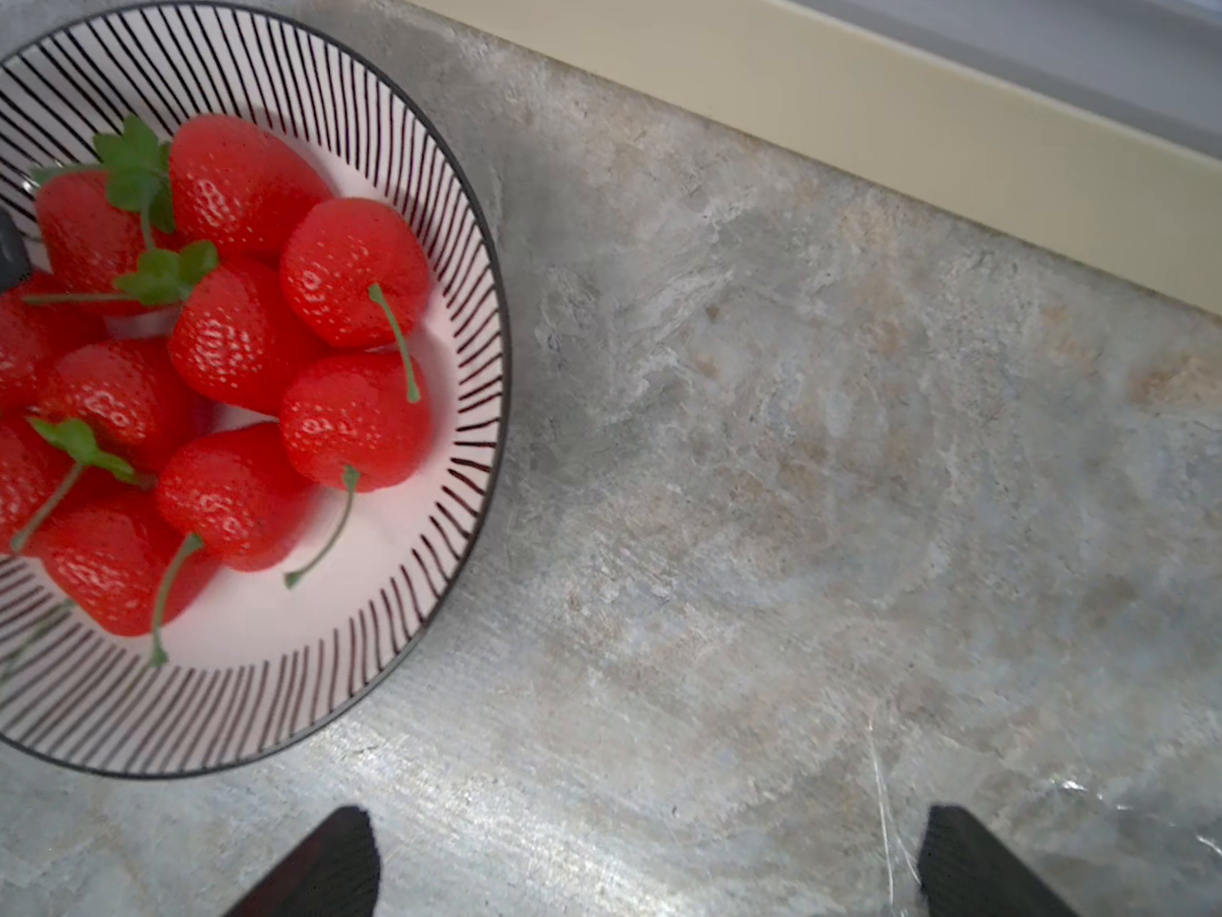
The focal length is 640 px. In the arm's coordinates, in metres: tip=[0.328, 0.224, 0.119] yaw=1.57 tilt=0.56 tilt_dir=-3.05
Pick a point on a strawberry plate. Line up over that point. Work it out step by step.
Strawberry plate: pixel (280, 652)
Spot straight below the gripper: (686, 683)
Gap right in the picture ≈ -0.128 m
Gap up in the picture ≈ 0.010 m
Picture right, in the arm's axes = (cos(yaw), sin(yaw)) = (cos(1.57), sin(1.57)) = (0.001, 1.000)
Picture up, in the arm's axes = (-sin(yaw), cos(yaw)) = (-1.000, 0.001)
Move = gap right * picture right + gap up * picture up = -0.128 * (0.001, 1.000) + 0.010 * (-1.000, 0.001) = (-0.010, -0.128) m
Target = tip + move = (0.328, 0.224) + (-0.010, -0.128) = (0.318, 0.096) m
Length of the move = sqrt((-0.010)^2 + (-0.128)^2) = 0.128 m
Already lined up (within 0.02 m)? 0.128 >= 0.02, so no
